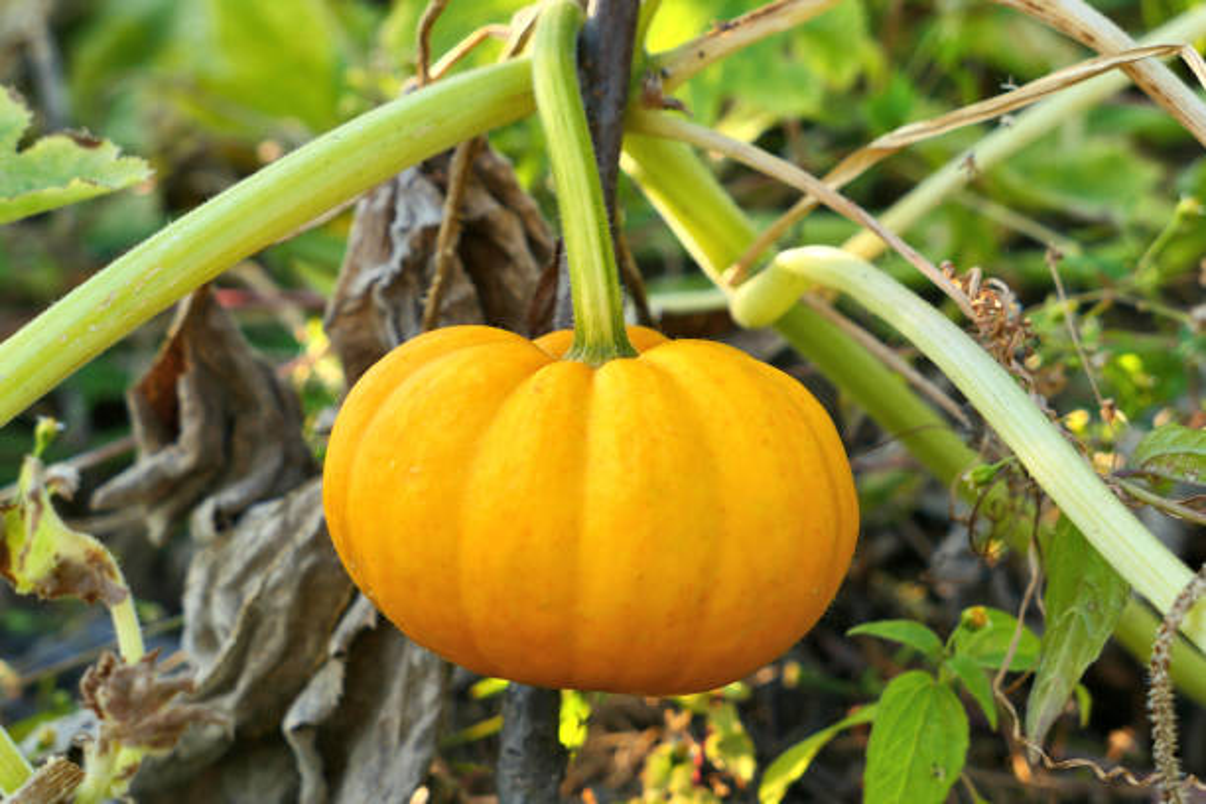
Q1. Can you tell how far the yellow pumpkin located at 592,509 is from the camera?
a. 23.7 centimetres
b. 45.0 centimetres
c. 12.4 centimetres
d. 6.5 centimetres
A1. b

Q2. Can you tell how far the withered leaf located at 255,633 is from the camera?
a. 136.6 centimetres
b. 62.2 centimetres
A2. b

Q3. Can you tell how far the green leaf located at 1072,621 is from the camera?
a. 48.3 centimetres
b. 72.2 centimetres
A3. a

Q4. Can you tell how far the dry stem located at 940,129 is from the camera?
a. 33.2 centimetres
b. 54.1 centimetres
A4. b

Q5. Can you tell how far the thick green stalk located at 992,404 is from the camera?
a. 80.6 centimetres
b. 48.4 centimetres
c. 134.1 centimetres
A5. b

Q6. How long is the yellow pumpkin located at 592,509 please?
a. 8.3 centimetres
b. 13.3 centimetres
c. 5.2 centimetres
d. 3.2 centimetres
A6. b

